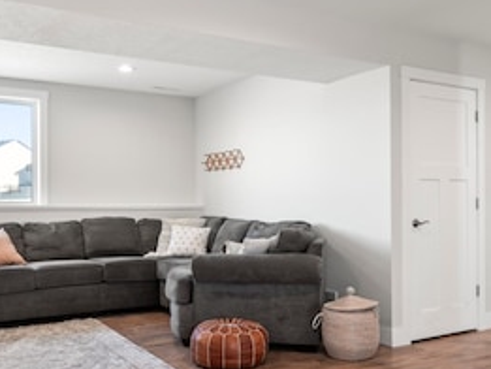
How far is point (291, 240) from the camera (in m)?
4.324
